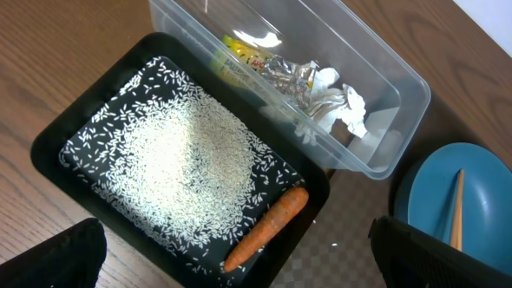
Measured at the fingertips, my distance to the pale blue bowl seen at (426,195) is 0.408 metres.
For the TCP to aim directly at the black tray seen at (158,45), the required in-plane correction is 0.089 metres to the left and 0.020 metres up.
Straight-line range from the fingertips to the carrot seen at (289,205): 0.240 metres.
The remaining forward travel before the fingers are even with the black tray seen at (158,45) is 0.262 metres.
